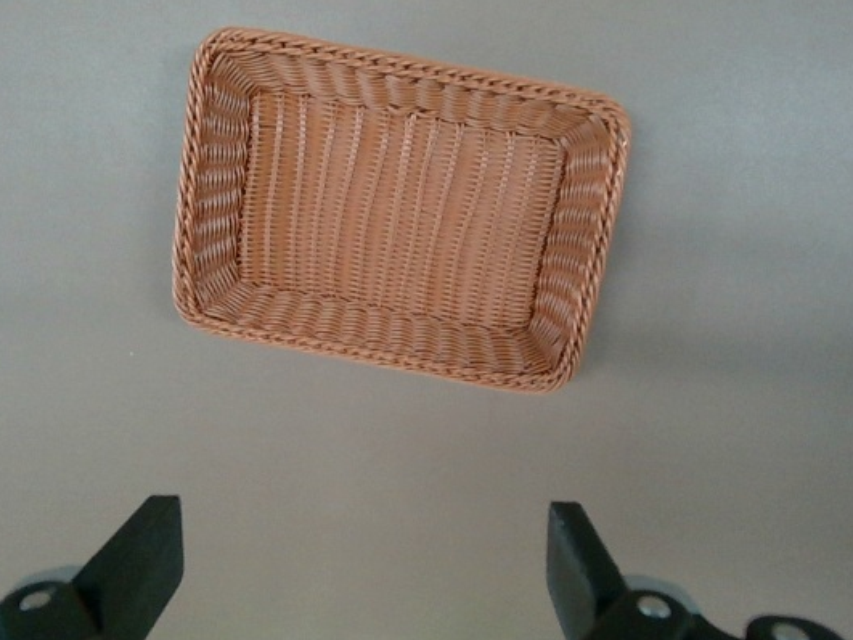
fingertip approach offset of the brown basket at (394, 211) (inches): 15.7
